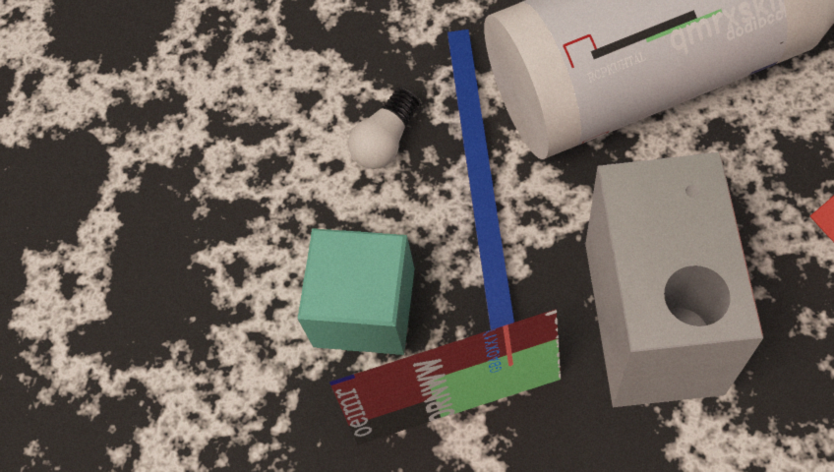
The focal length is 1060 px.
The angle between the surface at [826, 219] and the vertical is 52 degrees.
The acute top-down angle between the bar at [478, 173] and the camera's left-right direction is 84 degrees.
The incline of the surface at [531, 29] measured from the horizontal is 6 degrees.
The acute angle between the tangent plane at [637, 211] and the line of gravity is 90 degrees.
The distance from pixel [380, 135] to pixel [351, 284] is 79 millimeters.
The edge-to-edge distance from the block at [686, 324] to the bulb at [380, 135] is 92 millimeters.
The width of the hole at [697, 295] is 23 millimeters.
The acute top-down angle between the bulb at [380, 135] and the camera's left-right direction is 56 degrees.
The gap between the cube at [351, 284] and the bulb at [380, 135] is 44 millimeters.
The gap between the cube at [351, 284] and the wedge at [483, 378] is 19 millimeters.
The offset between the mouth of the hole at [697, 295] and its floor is 43 millimeters.
